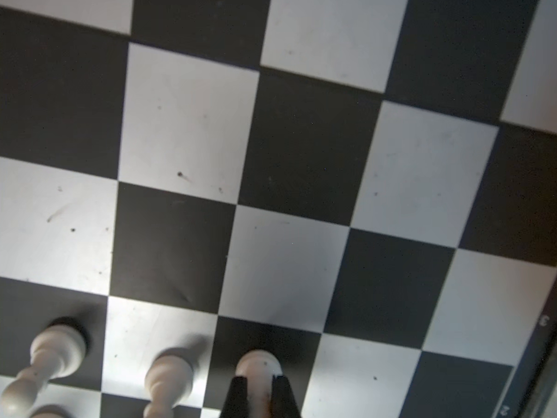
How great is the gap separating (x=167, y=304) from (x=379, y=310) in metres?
0.070

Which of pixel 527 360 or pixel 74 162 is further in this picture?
pixel 527 360

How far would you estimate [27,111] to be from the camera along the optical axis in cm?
8.4

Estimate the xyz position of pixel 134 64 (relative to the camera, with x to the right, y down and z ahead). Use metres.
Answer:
(-0.040, -0.037, 0.084)

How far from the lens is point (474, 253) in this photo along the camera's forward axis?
10.4 cm

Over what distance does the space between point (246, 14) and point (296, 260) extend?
0.220 ft

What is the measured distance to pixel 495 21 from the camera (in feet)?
0.295

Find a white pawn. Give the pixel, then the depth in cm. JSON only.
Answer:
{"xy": [257, 362], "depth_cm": 9.9}

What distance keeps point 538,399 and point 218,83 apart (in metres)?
0.150

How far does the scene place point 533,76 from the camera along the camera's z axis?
0.308ft

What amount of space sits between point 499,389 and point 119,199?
14.5cm

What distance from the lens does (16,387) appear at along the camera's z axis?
0.079 m

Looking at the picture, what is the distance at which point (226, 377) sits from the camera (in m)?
0.106

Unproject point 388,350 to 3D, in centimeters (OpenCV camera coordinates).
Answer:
(3.7, 4.6, 10.9)

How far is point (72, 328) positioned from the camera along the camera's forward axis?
0.321 feet

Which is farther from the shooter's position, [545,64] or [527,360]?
[527,360]

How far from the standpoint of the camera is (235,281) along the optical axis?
9.9 cm
